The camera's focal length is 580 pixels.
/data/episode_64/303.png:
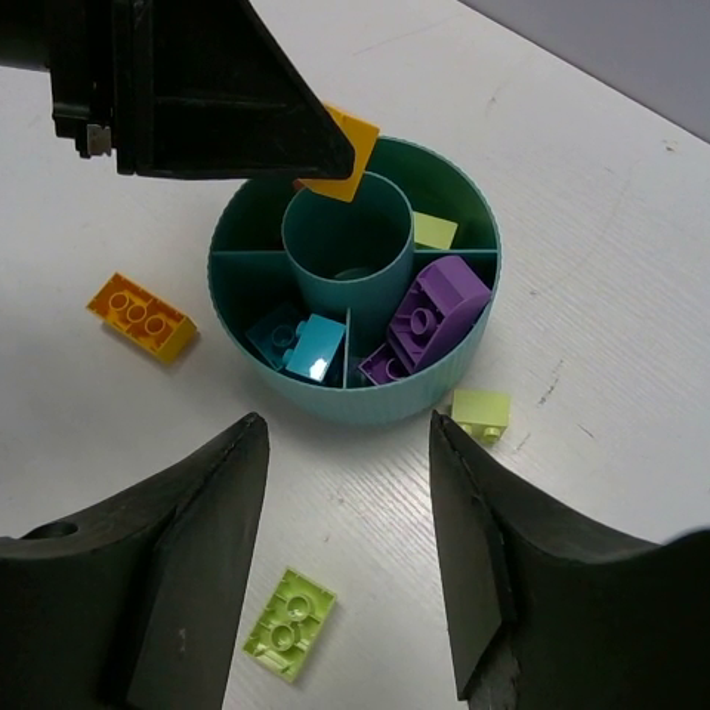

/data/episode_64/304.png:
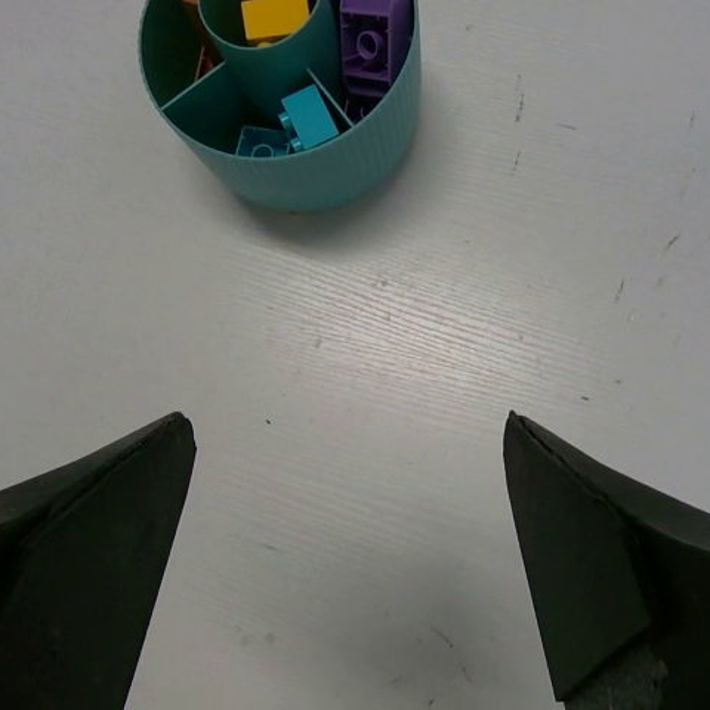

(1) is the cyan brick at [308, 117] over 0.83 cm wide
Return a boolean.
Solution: True
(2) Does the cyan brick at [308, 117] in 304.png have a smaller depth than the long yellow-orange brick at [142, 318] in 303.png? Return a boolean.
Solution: True
